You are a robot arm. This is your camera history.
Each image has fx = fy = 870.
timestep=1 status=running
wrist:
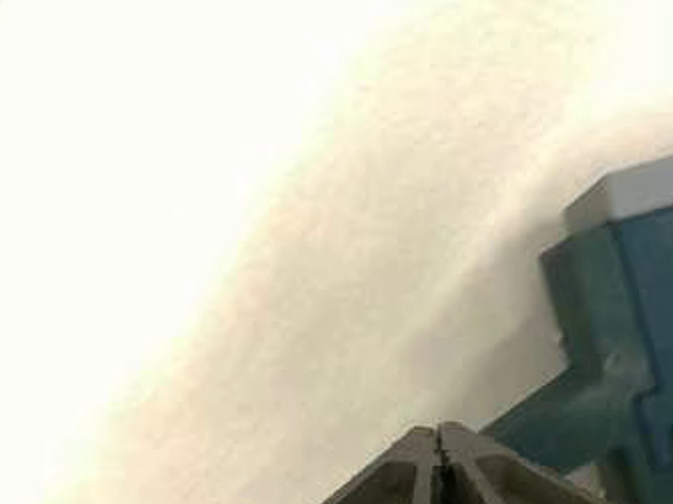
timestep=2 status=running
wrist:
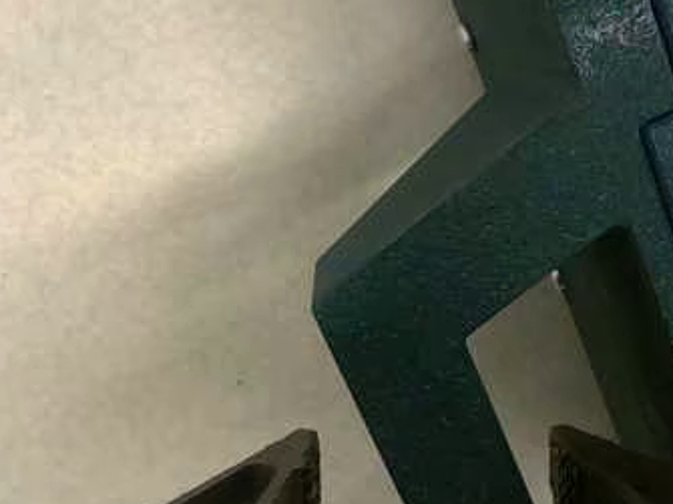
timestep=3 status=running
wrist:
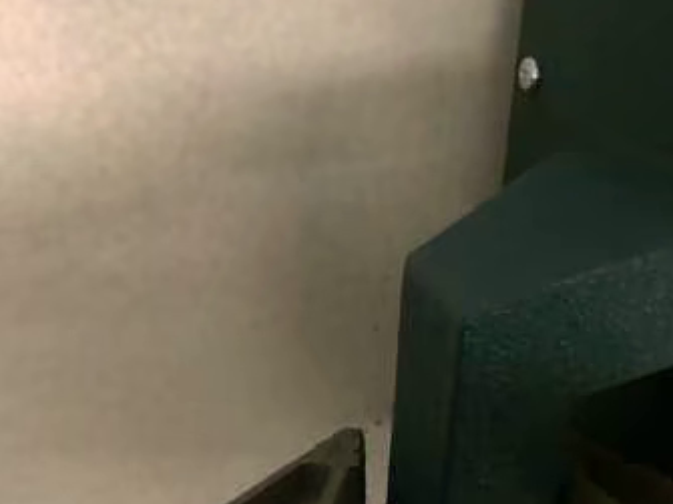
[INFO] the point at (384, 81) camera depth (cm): 17.2
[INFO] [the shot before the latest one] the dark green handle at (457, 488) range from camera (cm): 10.5
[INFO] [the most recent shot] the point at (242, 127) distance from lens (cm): 16.8
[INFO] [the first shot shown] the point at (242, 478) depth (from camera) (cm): 28.9
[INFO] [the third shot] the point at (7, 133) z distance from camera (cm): 15.9
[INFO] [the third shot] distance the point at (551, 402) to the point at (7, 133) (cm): 11.1
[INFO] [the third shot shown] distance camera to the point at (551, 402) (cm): 9.3
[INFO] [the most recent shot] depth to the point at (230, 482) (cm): 19.2
